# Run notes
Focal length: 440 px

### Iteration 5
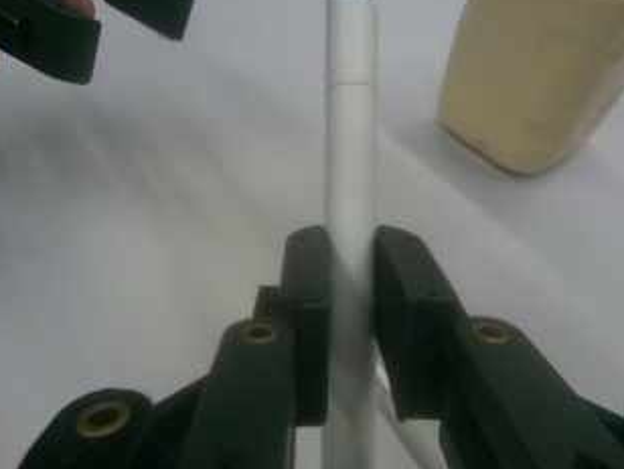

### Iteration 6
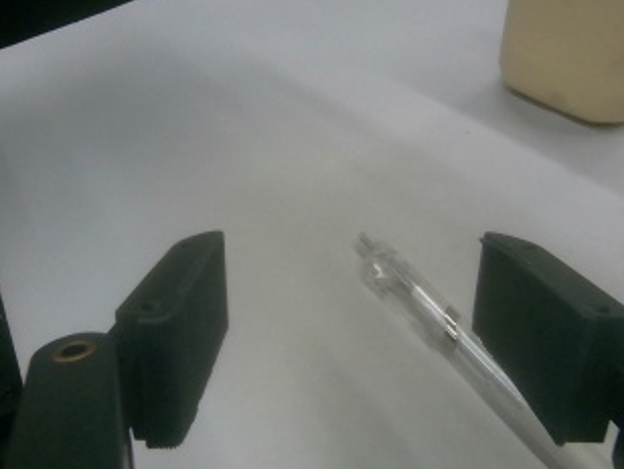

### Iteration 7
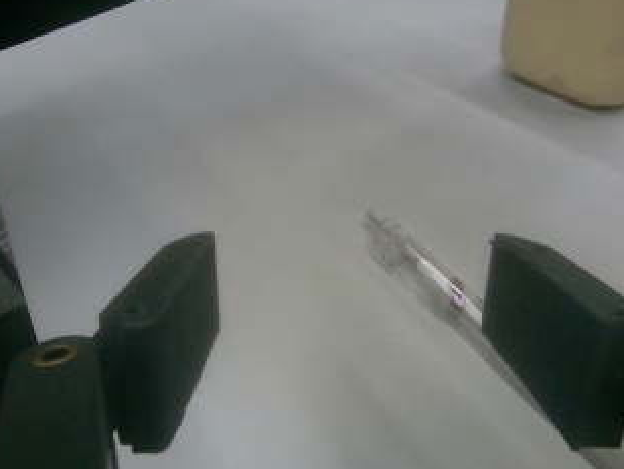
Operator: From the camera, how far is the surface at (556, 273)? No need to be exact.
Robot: 8 centimetres
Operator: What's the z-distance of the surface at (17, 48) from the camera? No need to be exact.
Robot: 41 centimetres
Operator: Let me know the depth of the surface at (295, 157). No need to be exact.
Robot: 26 centimetres
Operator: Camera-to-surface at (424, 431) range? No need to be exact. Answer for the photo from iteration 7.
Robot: 15 centimetres
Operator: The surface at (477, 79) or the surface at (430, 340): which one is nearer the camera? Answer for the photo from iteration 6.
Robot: The surface at (430, 340)
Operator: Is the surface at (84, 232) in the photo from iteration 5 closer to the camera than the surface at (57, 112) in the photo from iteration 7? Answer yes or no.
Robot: Yes
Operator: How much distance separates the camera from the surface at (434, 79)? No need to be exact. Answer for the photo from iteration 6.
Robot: 29 centimetres
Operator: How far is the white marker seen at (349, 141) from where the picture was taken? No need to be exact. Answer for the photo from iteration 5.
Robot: 8 centimetres
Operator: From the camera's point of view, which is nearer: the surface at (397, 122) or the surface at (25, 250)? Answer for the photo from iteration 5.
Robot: The surface at (25, 250)
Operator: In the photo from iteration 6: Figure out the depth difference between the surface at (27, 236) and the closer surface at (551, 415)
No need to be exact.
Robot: 17 centimetres
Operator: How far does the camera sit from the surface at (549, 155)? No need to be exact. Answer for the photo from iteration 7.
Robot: 23 centimetres
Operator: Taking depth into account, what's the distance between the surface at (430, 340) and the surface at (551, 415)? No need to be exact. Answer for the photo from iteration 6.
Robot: 10 centimetres
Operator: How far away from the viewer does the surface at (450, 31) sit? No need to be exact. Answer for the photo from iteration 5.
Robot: 38 centimetres
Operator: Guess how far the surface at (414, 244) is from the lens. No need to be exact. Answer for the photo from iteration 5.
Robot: 8 centimetres
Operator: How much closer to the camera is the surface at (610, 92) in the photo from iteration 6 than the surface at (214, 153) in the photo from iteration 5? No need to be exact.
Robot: 6 centimetres
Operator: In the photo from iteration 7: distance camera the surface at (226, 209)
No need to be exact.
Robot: 24 centimetres
